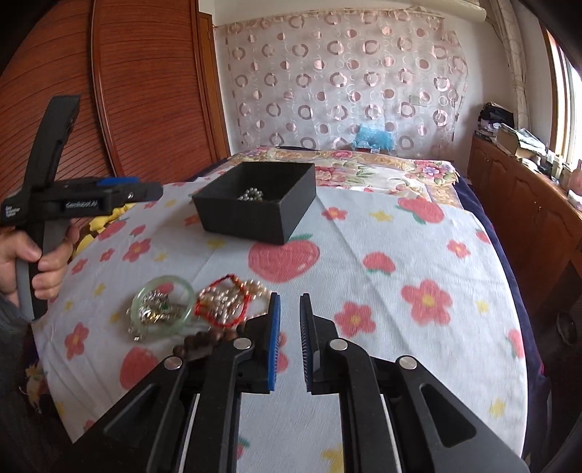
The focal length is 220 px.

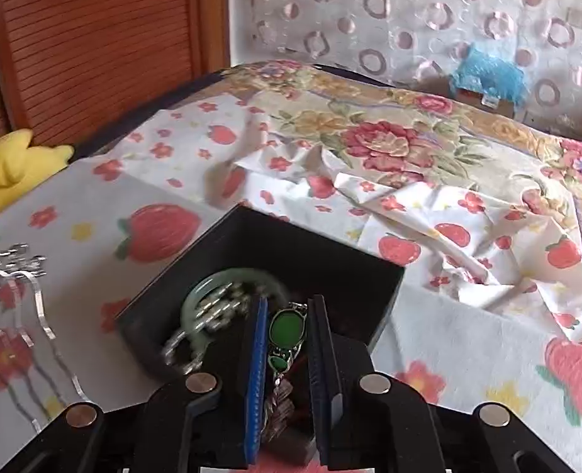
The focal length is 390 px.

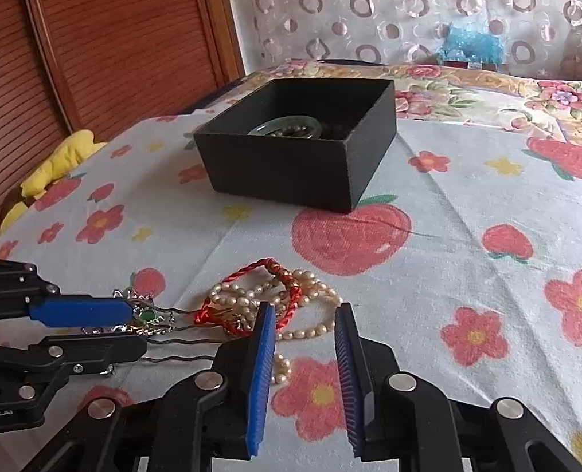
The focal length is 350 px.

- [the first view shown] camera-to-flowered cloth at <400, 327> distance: 16.3 cm.
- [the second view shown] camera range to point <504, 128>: 107.2 cm.
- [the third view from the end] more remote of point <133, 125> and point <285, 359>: Point <133, 125>.
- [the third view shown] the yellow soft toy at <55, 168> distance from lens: 60.2 cm.
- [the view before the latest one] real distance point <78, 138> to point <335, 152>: 70.1 cm.
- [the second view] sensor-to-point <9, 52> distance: 63.0 cm.
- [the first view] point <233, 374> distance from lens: 6.2 cm.
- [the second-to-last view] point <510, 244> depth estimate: 68.4 cm.
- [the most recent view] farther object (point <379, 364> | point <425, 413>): Point <379, 364>.
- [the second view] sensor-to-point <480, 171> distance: 93.3 cm.
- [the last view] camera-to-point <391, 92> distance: 27.3 cm.
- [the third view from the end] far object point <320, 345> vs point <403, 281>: Point <403, 281>.
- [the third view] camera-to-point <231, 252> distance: 23.8 cm.
